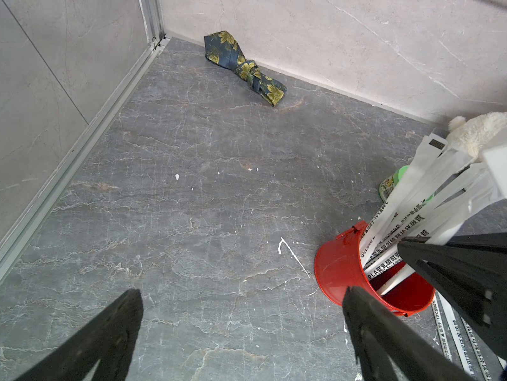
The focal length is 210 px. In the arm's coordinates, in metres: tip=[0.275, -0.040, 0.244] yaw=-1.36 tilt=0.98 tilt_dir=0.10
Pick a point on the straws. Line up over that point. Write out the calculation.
Straws: at (407, 228)
Spot straight below the gripper: (217, 305)
Gap right in the picture ≈ 0.176 m
Gap up in the picture ≈ 0.063 m
Picture right, in the arm's axes = (cos(yaw), sin(yaw)) = (cos(-1.36), sin(-1.36)) = (0.209, -0.978)
Picture up, in the arm's axes = (-sin(yaw), cos(yaw)) = (0.978, 0.209)
Move = gap right · picture right + gap up · picture up = 0.176 · (0.209, -0.978) + 0.063 · (0.978, 0.209) = (0.098, -0.159) m
Goal = tip + move = (0.275, -0.040) + (0.098, -0.159) = (0.373, -0.199) m
Length of the move = √(0.098² + (-0.159)²) = 0.187 m
Lined up already (within 0.02 m)? 0.187 ≥ 0.02, so no
